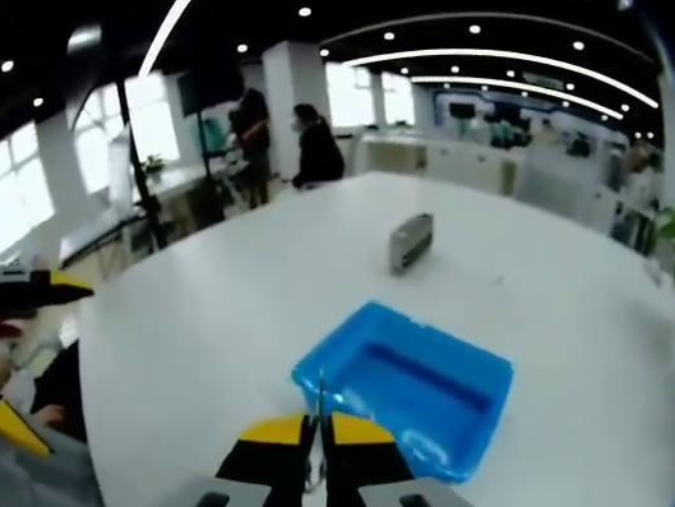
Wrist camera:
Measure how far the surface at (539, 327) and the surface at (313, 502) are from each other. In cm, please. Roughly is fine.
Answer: Around 35 cm.
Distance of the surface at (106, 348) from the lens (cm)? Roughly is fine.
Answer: Around 29 cm.
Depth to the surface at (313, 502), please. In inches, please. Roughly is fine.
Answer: Around 6 in.
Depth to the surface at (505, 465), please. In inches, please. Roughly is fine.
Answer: Around 6 in.
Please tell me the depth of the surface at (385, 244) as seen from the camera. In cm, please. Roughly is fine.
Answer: Around 52 cm.
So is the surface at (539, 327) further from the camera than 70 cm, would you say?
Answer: Nope.
